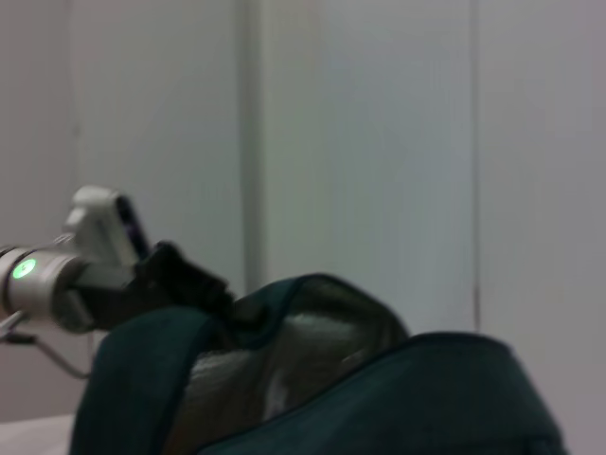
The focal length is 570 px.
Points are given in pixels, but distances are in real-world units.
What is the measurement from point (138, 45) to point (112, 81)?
10.2 centimetres

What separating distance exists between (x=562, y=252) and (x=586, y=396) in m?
0.127

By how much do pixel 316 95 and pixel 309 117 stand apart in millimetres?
53

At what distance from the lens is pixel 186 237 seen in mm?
1412

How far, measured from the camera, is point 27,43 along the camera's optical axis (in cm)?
132.5

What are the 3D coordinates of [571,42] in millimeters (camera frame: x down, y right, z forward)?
(-158, 221, 489)

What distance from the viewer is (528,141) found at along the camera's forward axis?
540 mm

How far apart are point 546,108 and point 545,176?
6.1cm

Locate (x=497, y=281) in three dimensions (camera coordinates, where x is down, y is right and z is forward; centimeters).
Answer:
(5.2, 19.1, 58.7)

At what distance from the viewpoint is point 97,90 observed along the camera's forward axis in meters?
1.346

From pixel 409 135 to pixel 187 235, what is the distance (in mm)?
823

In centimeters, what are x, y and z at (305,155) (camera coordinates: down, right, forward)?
(-13.8, -0.8, 107.1)

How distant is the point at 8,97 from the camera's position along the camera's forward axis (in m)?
1.332

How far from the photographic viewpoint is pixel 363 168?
843mm

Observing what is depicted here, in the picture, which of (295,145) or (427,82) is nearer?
(427,82)

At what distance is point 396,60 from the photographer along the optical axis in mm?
742

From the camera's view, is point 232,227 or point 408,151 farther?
point 232,227

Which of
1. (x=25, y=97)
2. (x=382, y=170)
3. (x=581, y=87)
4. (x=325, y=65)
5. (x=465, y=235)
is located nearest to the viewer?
(x=581, y=87)

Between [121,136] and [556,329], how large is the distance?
44.00 inches

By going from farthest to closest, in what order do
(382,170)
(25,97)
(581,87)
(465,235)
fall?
(25,97) > (382,170) > (465,235) > (581,87)

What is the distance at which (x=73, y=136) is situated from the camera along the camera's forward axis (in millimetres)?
1378

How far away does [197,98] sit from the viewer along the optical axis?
4.489 feet

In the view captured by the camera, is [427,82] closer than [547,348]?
No
